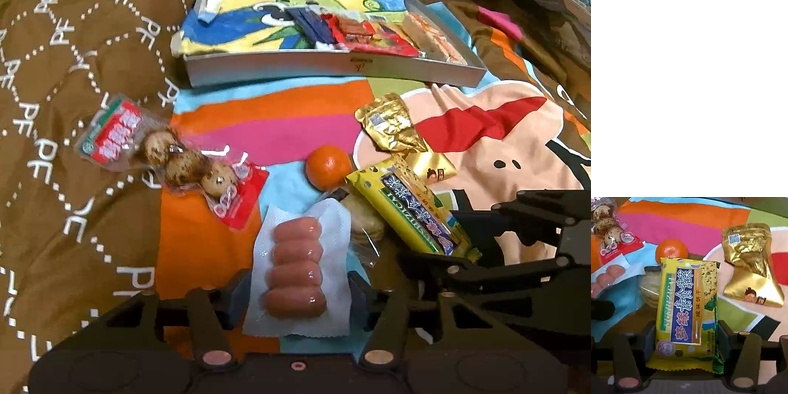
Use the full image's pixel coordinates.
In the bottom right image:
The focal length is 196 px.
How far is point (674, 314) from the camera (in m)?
0.14
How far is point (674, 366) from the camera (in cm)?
12.1
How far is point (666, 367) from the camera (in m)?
0.12
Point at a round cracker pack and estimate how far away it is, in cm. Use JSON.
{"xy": [651, 289], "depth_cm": 18.2}
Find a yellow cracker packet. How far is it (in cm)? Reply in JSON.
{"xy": [687, 309], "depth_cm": 13.8}
